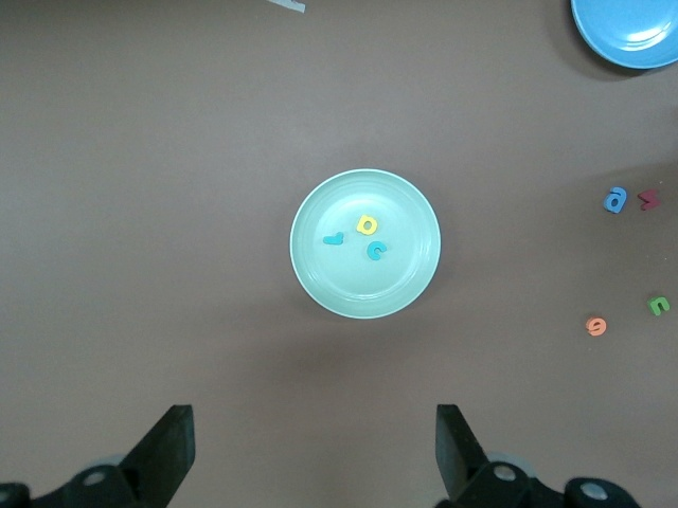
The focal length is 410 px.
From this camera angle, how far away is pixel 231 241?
0.56 m

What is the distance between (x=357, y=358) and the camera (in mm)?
584

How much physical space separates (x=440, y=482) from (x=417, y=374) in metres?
0.18

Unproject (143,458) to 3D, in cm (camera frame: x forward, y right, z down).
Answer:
(11.4, -5.6, 5.6)

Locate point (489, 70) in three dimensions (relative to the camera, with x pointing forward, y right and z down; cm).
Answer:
(53.7, 19.5, -24.8)

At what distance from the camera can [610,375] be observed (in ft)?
1.97

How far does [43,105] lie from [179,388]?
1.369 ft

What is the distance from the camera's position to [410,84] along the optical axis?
1.760ft

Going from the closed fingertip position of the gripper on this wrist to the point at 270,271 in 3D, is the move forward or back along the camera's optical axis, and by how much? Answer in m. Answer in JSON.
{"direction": "forward", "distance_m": 0.399}

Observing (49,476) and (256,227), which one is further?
(49,476)

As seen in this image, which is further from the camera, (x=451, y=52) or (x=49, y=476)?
(x=49, y=476)

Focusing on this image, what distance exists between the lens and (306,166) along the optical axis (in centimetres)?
54.7

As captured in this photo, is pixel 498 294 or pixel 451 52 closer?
pixel 451 52

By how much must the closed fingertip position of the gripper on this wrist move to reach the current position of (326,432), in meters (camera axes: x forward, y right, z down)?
(0.433, -0.012, 0.191)

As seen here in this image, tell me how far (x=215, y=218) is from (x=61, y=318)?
10.10 inches

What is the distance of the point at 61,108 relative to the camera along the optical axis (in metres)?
0.53

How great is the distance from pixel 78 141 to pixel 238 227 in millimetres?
234

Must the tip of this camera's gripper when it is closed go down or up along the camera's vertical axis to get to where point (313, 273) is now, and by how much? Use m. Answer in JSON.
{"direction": "up", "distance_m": 0.042}

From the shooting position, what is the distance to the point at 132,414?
58.4cm

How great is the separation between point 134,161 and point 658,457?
0.87 metres

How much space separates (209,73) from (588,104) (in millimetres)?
504

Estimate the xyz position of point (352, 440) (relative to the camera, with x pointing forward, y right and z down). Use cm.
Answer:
(60.0, 1.5, 26.7)

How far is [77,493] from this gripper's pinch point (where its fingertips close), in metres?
0.09

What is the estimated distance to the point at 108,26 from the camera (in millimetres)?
515

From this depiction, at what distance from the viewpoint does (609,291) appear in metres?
0.58
